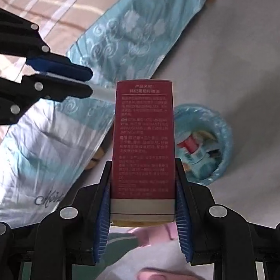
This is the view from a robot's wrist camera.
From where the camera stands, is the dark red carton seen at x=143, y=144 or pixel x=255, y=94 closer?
dark red carton seen at x=143, y=144

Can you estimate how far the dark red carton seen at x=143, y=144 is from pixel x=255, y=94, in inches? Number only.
32.7

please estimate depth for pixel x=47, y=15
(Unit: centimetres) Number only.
74.4

